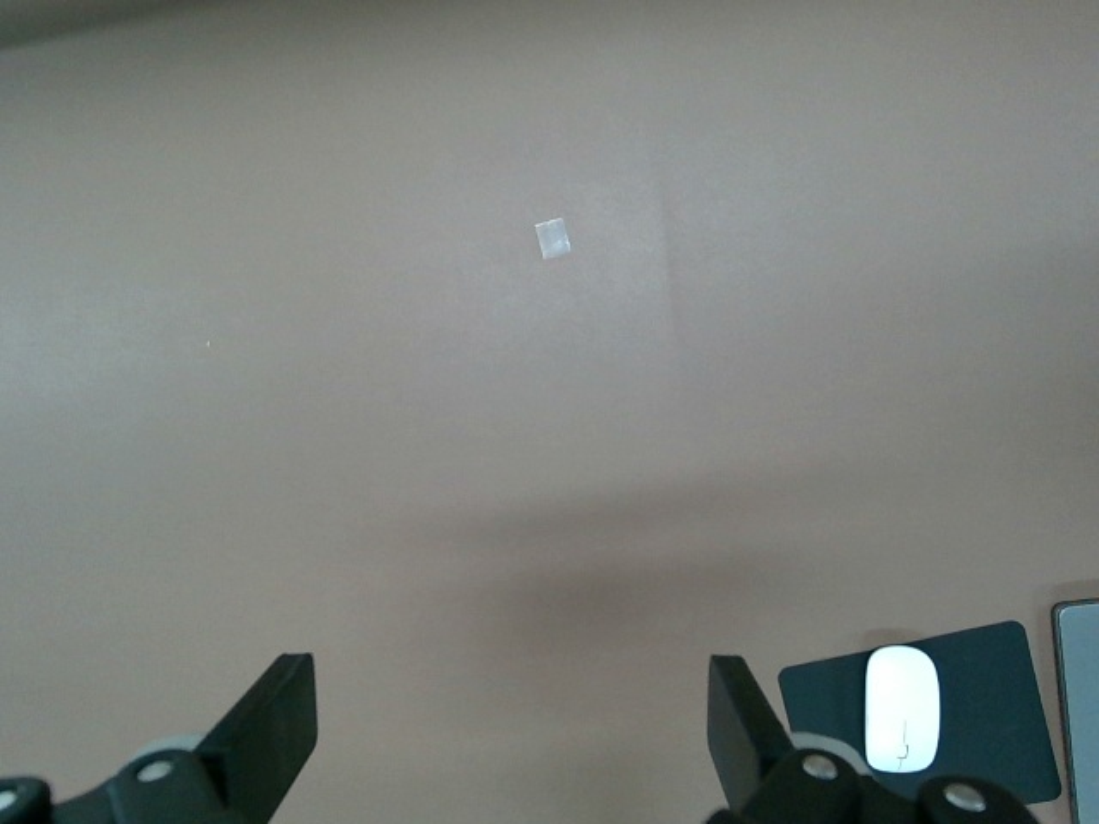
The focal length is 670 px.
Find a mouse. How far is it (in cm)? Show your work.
Pixel: (905, 708)
Endpoints: (902, 646), (902, 771)
Size in pixels = 771 - 646 = 125 px
True size: about 10.5 cm
Distance = focal length * true size / size in pixels = 670 * 10.5 / 125 = 56.3 cm
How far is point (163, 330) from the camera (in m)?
0.60
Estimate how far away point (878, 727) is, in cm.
54.9
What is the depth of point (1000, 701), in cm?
55.4
